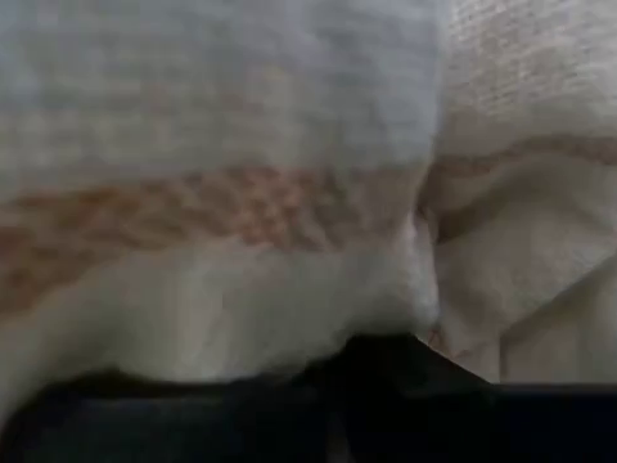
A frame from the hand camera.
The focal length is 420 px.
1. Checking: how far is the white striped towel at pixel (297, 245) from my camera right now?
Approximately 6.8 centimeters.
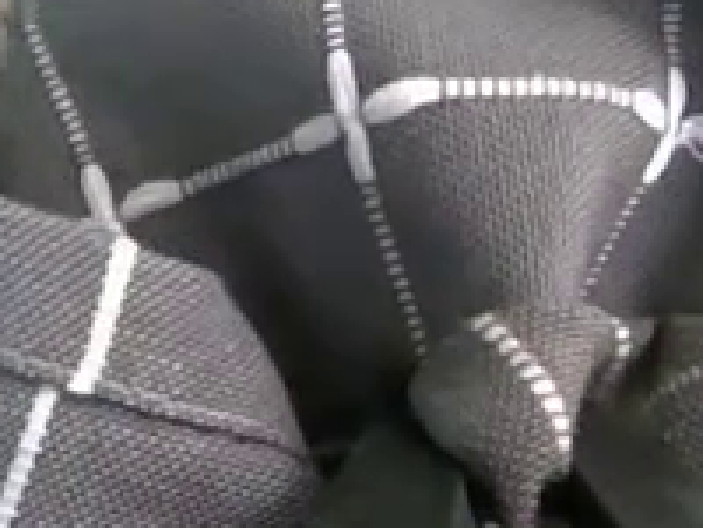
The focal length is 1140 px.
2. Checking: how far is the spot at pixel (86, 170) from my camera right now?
Approximately 11.8 centimeters.
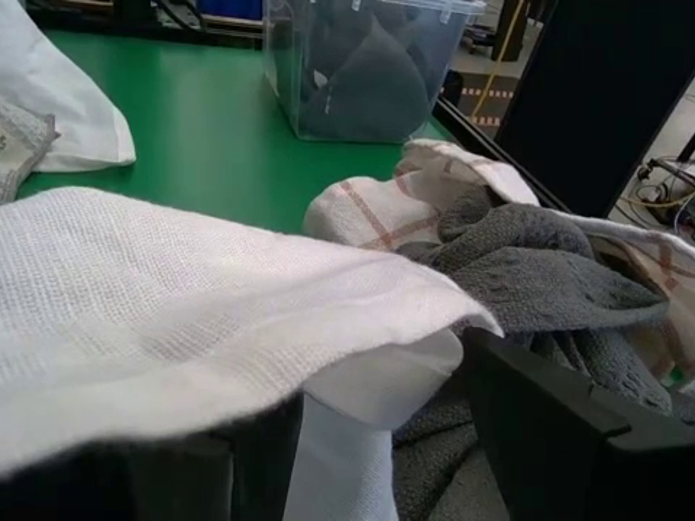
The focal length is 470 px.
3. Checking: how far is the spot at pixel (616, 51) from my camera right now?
Approximately 199.7 centimeters.
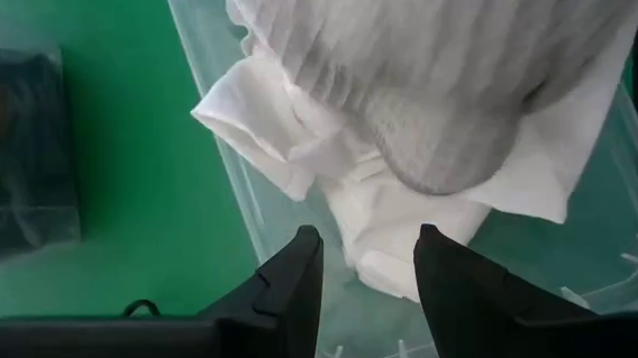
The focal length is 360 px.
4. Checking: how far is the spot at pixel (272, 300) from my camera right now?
Approximately 6.3 centimeters.
